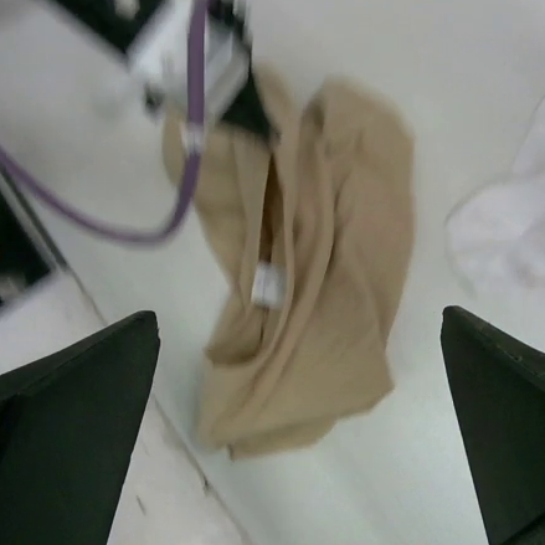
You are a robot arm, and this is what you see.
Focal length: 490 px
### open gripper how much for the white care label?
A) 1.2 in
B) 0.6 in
A

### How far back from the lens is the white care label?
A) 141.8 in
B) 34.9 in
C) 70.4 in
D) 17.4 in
D

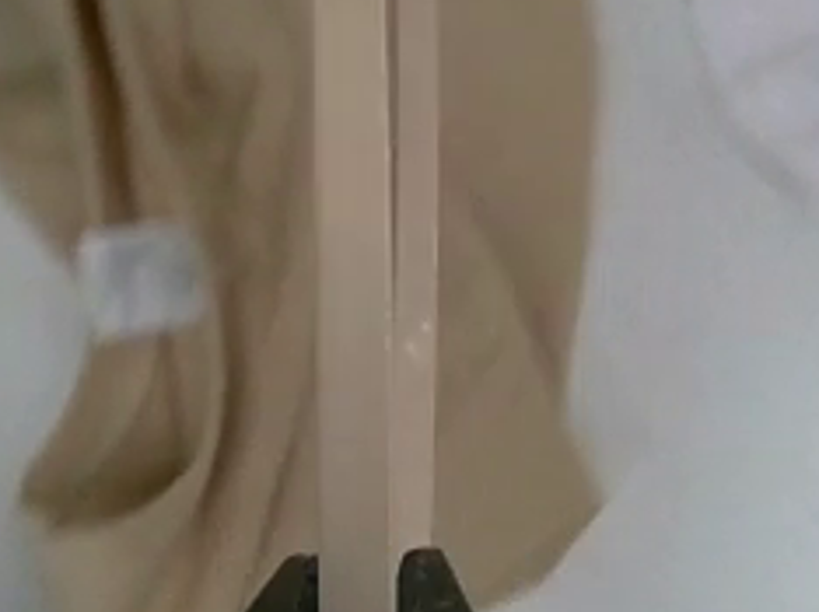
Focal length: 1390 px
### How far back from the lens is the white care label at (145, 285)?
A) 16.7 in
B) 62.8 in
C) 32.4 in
A

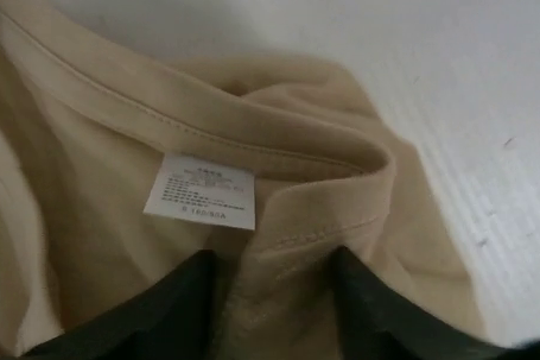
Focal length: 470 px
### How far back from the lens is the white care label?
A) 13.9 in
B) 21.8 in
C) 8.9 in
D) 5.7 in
D

